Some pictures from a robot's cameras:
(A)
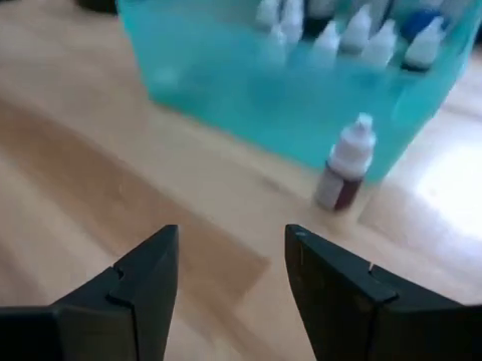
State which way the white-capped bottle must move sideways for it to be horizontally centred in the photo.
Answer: left
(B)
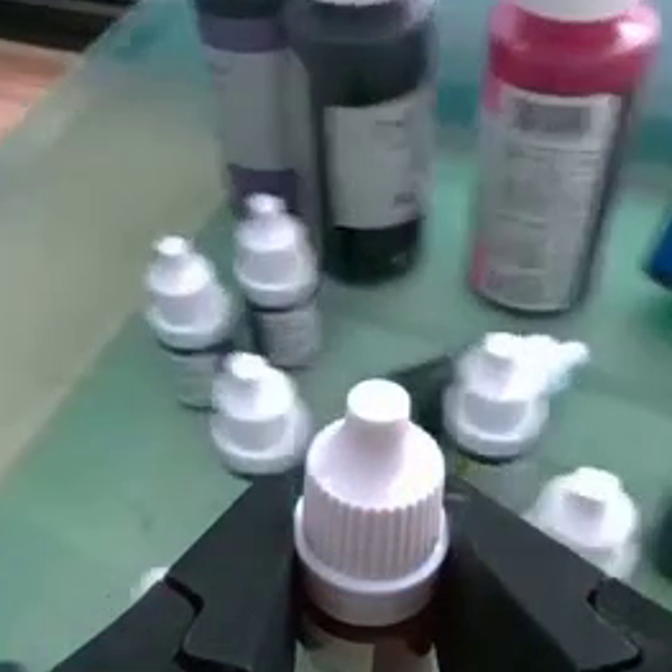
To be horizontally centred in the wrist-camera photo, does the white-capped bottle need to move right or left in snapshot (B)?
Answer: right
